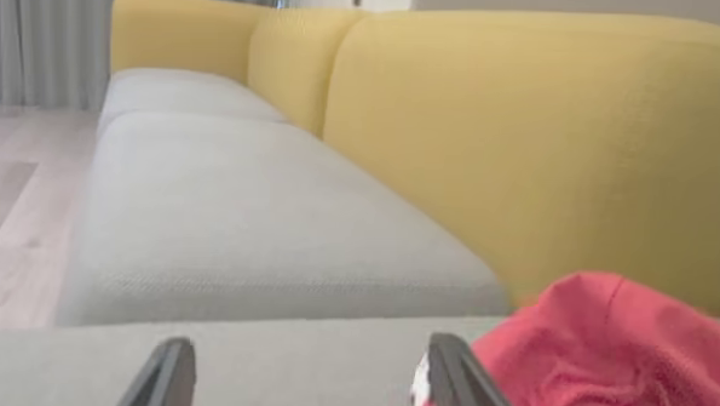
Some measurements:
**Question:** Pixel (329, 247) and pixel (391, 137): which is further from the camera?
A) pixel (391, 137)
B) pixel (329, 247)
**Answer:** A) pixel (391, 137)

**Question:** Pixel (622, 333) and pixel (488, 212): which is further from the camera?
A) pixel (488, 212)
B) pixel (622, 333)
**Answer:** A) pixel (488, 212)

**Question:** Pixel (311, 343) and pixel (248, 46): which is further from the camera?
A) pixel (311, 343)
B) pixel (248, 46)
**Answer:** B) pixel (248, 46)

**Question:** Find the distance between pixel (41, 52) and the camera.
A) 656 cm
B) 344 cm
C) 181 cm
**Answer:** B) 344 cm

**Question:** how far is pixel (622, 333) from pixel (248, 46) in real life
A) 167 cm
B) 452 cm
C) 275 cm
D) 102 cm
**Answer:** C) 275 cm

